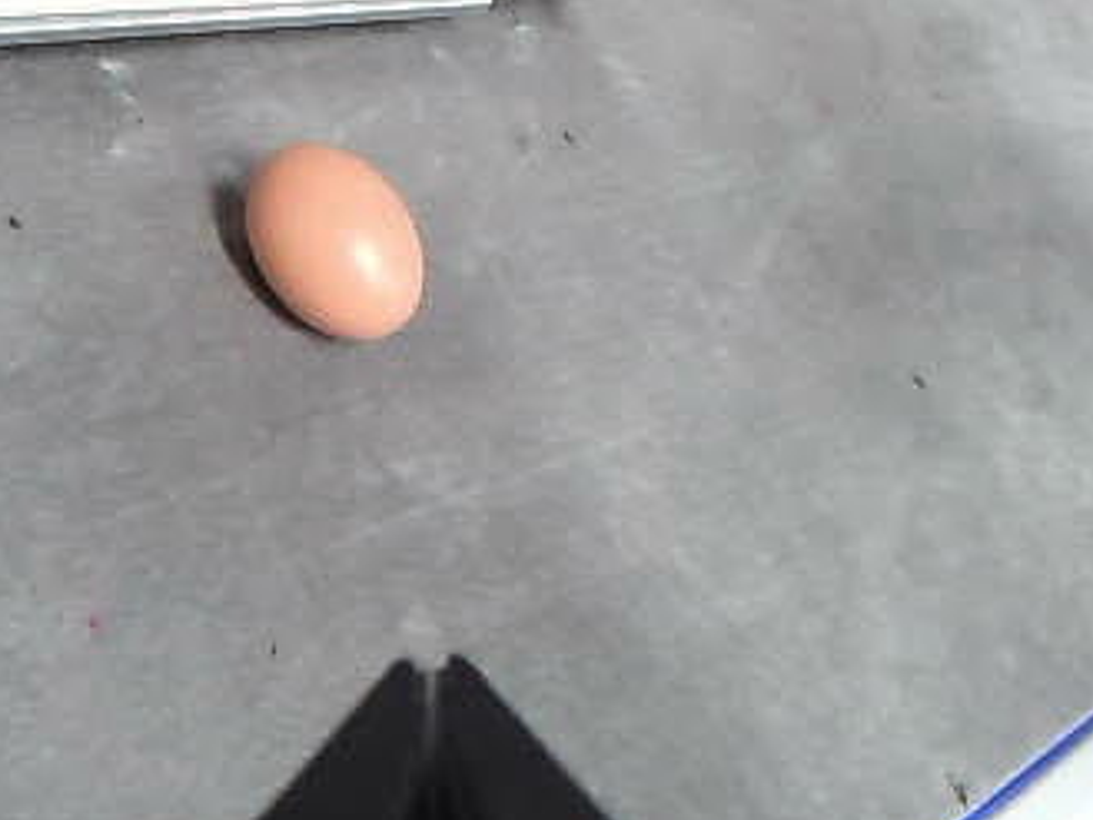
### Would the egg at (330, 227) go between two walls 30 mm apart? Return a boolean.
false

